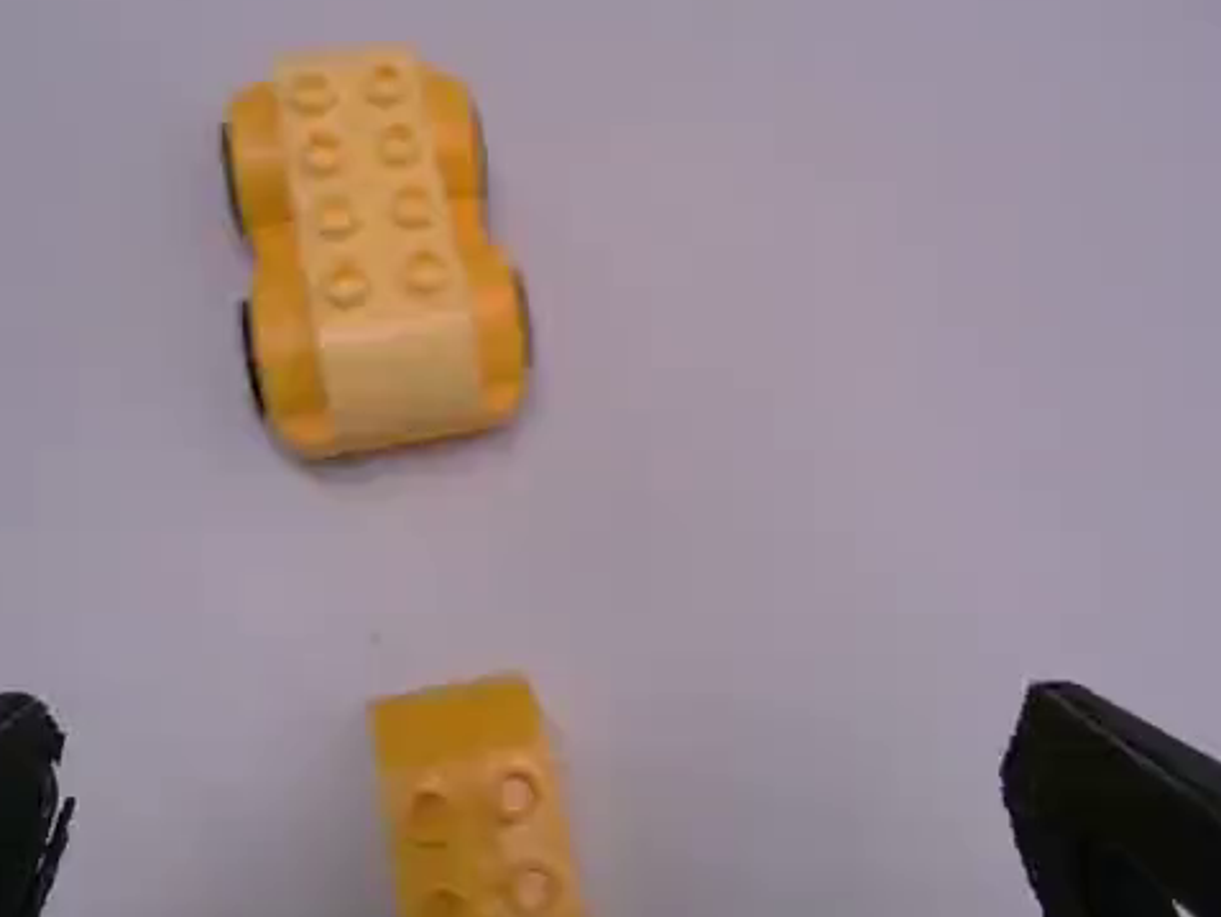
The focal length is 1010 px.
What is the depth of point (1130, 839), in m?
0.077
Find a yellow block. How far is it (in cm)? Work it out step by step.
Location: (481, 841)
Edge pixels: (390, 851), (569, 823)
Size in pixels = sqrt((569 - 390)^2 + (851 - 823)^2) = 181 px
Real size ≈ 3.2 cm
Distance from the camera = focal length * real size / size in pixels = 1010 * 3.2 / 181 = 17.9 cm
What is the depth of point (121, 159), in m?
0.255
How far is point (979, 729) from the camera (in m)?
0.222
